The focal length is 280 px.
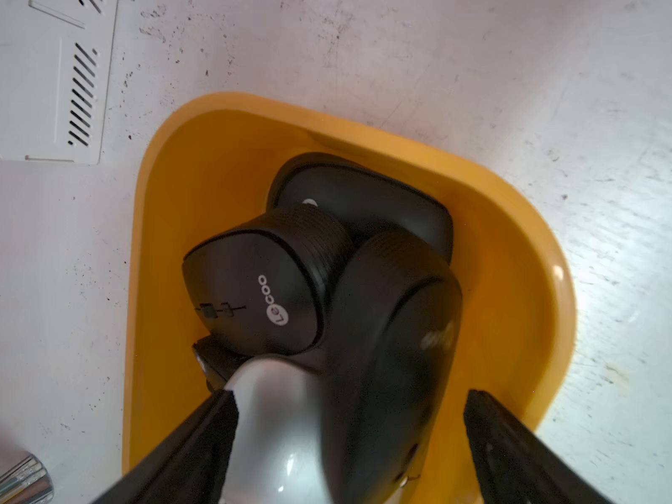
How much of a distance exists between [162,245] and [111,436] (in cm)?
28.4

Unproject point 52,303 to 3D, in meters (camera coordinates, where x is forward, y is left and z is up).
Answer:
(0.280, 0.268, -0.045)

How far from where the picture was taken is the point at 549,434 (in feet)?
0.474

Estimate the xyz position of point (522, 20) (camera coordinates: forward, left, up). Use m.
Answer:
(0.112, -0.078, 0.090)

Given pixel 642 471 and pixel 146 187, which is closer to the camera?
pixel 146 187

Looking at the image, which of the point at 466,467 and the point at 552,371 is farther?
the point at 466,467

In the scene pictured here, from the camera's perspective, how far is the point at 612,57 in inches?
4.14

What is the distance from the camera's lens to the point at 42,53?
165 millimetres

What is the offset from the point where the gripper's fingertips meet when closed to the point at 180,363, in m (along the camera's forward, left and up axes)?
(0.062, 0.088, -0.008)

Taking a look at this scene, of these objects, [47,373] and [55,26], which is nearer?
[55,26]

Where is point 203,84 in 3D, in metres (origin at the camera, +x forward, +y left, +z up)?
(0.173, 0.079, 0.095)

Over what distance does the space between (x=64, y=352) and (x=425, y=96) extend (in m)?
0.384

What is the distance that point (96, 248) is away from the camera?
0.240 m

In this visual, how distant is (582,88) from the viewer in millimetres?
110

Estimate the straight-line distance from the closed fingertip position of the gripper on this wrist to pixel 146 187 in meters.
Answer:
0.107

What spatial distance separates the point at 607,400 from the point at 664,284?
0.058 m

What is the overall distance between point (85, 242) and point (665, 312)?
375mm

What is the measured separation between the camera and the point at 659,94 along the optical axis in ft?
0.336

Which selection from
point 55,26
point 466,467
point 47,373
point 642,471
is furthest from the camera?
point 47,373

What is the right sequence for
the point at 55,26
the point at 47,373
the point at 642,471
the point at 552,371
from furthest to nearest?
the point at 47,373 → the point at 55,26 → the point at 642,471 → the point at 552,371

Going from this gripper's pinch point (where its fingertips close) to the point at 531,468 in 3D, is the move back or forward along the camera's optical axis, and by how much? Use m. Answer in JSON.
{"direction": "back", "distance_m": 0.033}

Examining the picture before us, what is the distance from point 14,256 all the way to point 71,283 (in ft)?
0.262

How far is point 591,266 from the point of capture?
4.81 inches

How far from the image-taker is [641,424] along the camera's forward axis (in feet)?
0.423

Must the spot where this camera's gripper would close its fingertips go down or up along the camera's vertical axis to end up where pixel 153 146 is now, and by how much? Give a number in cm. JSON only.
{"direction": "up", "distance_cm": 8.6}

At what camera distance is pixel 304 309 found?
9.8 centimetres

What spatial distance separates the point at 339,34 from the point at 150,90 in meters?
0.132
